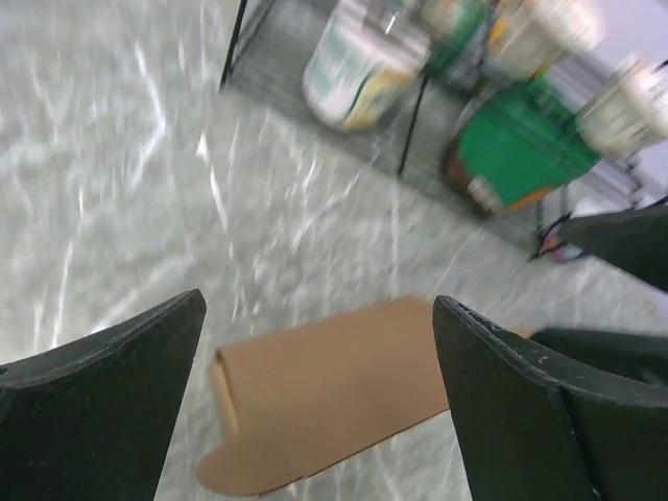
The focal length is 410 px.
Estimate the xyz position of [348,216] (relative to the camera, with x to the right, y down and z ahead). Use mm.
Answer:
(16, -38, 429)

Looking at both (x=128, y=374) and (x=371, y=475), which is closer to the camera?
(x=128, y=374)

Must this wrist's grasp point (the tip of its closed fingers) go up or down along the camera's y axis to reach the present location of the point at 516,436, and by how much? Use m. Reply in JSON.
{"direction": "down", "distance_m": 0.020}

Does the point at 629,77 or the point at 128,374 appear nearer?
the point at 128,374

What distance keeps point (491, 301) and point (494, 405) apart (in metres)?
0.405

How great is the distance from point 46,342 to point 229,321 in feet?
0.423

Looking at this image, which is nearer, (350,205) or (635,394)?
(635,394)

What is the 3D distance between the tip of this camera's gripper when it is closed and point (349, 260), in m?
0.263

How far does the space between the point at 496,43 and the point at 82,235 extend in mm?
404

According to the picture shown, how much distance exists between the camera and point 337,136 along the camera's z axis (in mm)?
461

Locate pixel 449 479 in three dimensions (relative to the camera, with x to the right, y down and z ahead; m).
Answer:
(0.108, 0.209, 0.374)

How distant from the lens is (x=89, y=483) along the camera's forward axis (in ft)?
0.273

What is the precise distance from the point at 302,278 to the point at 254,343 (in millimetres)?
100

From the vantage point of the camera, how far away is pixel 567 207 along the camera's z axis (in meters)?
0.596

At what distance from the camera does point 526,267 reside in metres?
0.514

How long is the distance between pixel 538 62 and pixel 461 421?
0.377 metres

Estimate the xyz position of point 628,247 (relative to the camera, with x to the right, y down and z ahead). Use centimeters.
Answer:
(15.1, -0.3, 20.6)

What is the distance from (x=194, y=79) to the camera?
0.410 meters

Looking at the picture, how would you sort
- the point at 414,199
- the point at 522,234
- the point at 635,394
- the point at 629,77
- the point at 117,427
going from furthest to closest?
the point at 522,234
the point at 414,199
the point at 629,77
the point at 117,427
the point at 635,394

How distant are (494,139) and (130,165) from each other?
1.162 ft

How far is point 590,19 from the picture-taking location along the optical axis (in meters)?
0.364

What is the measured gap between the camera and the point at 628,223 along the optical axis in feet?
0.655

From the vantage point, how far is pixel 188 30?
0.427 meters

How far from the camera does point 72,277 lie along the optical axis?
1.005ft

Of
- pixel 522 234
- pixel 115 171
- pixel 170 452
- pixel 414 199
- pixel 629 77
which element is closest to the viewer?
pixel 170 452

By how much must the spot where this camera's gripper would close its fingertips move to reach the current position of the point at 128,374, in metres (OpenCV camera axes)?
(-0.043, 0.011, -0.052)

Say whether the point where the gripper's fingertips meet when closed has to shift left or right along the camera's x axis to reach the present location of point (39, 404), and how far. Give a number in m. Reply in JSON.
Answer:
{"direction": "left", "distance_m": 0.043}
